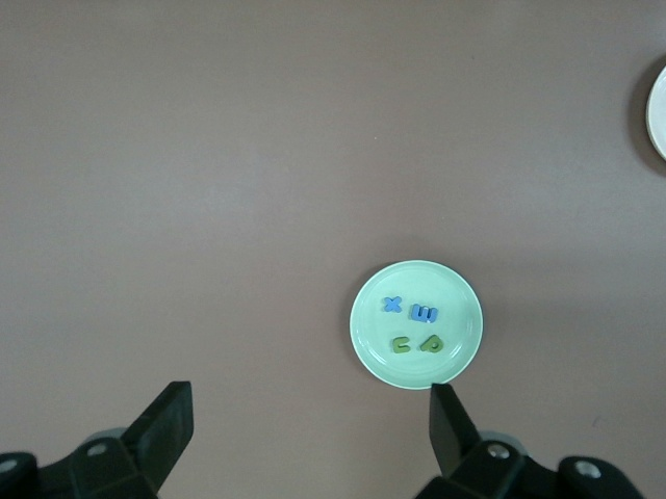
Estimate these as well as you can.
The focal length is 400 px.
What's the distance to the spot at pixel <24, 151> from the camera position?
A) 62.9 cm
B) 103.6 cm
A
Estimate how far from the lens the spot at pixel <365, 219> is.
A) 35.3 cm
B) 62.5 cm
B
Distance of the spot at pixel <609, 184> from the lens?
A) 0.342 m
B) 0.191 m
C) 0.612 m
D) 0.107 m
C
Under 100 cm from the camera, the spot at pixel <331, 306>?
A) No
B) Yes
B
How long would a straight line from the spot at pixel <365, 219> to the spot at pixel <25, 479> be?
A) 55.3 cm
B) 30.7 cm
A
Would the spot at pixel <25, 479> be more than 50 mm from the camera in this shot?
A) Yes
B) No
A
